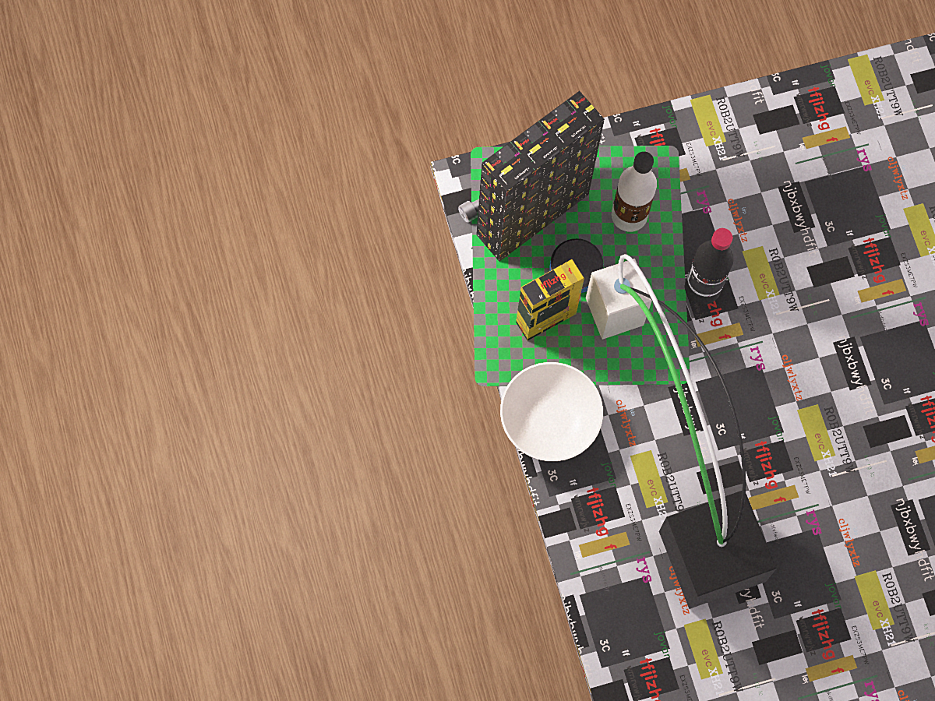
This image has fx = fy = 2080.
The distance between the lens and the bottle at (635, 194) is 10.7 feet.
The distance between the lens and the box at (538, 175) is 10.3 feet.
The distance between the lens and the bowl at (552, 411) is 10.9 feet.
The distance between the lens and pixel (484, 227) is 10.9 feet.
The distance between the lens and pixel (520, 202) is 10.5 feet.
